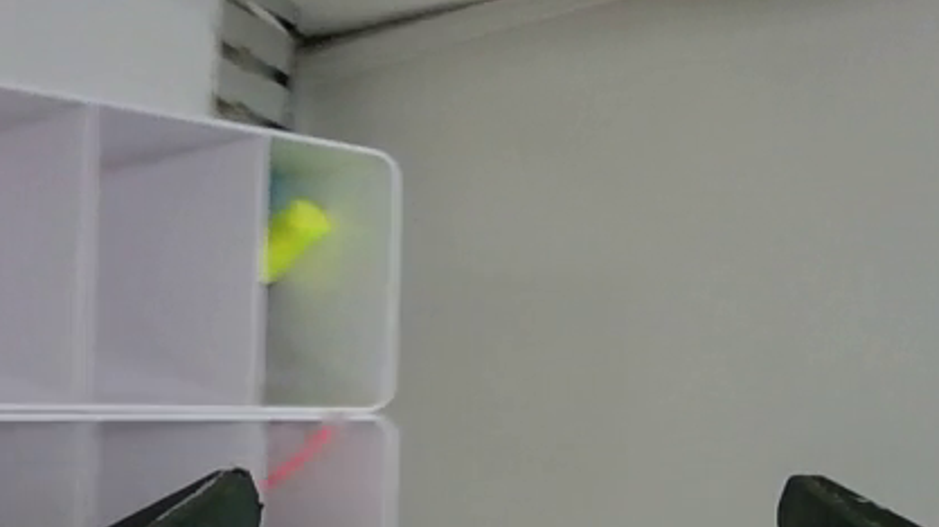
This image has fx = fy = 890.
The depth of the white organiser box at pixel (x=16, y=248) is 28 centimetres.
With the gripper as reference, the white organiser box at pixel (x=16, y=248) sits to the left.
